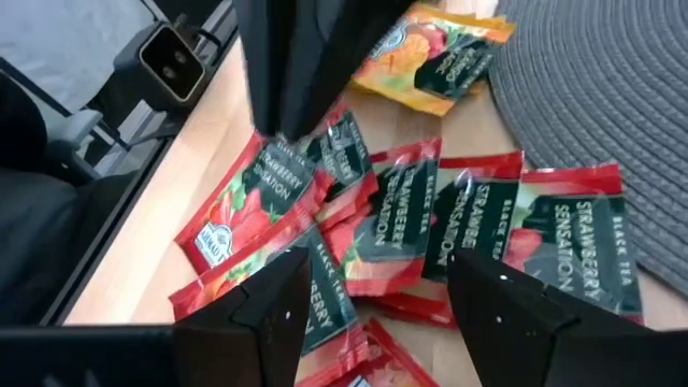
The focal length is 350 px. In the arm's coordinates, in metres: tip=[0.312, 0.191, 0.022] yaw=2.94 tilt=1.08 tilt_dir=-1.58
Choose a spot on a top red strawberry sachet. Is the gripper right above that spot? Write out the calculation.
Top red strawberry sachet: pixel (273, 182)
Where the gripper would land: (391, 273)
Offset right in the image ≈ -0.050 m
Offset up in the image ≈ 0.052 m
Image right, in the arm's axes = (cos(yaw), sin(yaw)) = (cos(2.94), sin(2.94)) = (-0.980, 0.200)
Image up, in the arm's axes = (-sin(yaw), cos(yaw)) = (-0.200, -0.980)
Move = offset right × image right + offset up × image up = -0.050 × (-0.980, 0.200) + 0.052 × (-0.200, -0.980) = (0.039, -0.061) m
Goal = tip + move = (0.312, 0.191) + (0.039, -0.061) = (0.351, 0.130) m
Distance to move = √(0.039² + (-0.061)²) = 0.072 m
Lined up (within 0.02 m)? 0.072 ≥ 0.02, so no
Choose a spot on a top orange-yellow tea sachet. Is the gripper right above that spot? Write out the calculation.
Top orange-yellow tea sachet: pixel (424, 66)
Where the gripper would land: (391, 273)
Offset right in the image ≈ 0.027 m
Offset up in the image ≈ 0.112 m
Image right, in the arm's axes = (cos(yaw), sin(yaw)) = (cos(2.94), sin(2.94)) = (-0.980, 0.200)
Image up, in the arm's axes = (-sin(yaw), cos(yaw)) = (-0.200, -0.980)
Move = offset right × image right + offset up × image up = 0.027 × (-0.980, 0.200) + 0.112 × (-0.200, -0.980) = (-0.049, -0.104) m
Goal = tip + move = (0.312, 0.191) + (-0.049, -0.104) = (0.263, 0.087) m
Distance to move = √((-0.049)² + (-0.104)²) = 0.115 m
Lined up (within 0.02 m)? 0.115 ≥ 0.02, so no
